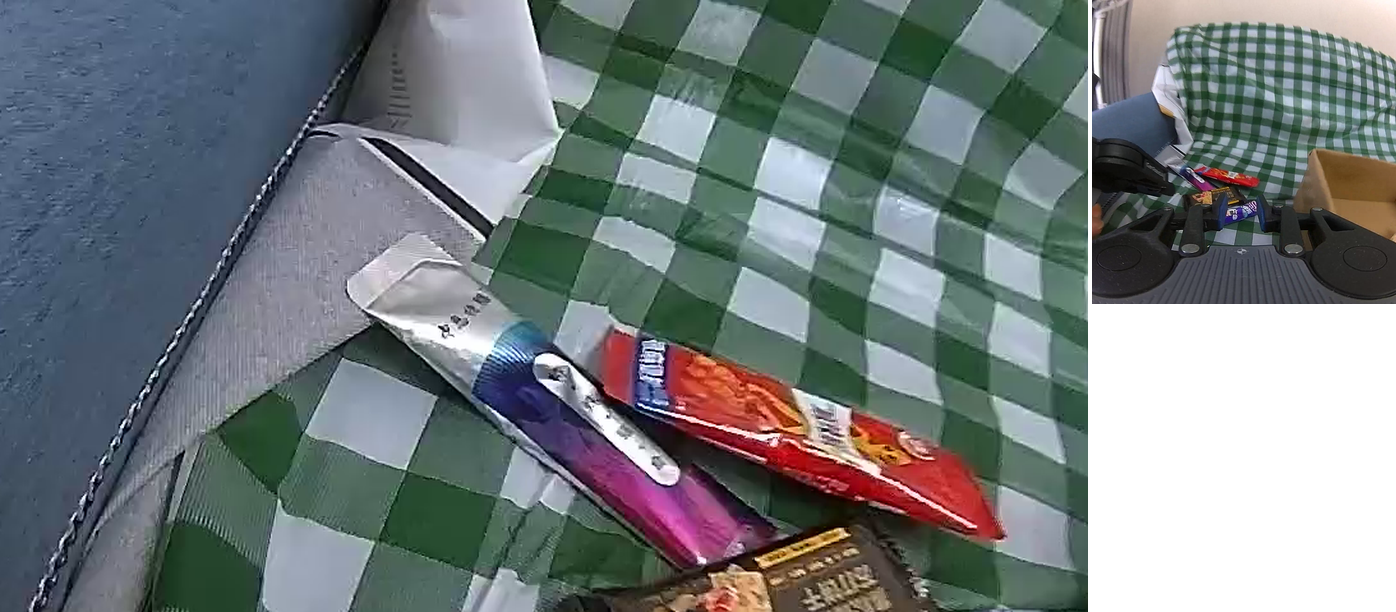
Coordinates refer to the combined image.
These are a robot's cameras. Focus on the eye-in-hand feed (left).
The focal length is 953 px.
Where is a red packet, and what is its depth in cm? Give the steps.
Pixel: (805, 437)
Edges: (600, 357), (996, 513)
Size in the image = sqrt((996 - 600)**2 + (513 - 357)**2) = 426 px
True size ~ 14.6 cm
Distance from the camera = focal length * true size / size in the image = 953 * 14.6 / 426 = 32.7 cm
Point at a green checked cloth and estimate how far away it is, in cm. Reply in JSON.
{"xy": [932, 98], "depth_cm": 42.7}
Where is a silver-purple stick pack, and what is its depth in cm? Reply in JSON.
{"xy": [575, 418], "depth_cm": 28.5}
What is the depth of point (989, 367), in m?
0.404
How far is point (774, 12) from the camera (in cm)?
40.5
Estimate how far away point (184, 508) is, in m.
0.212
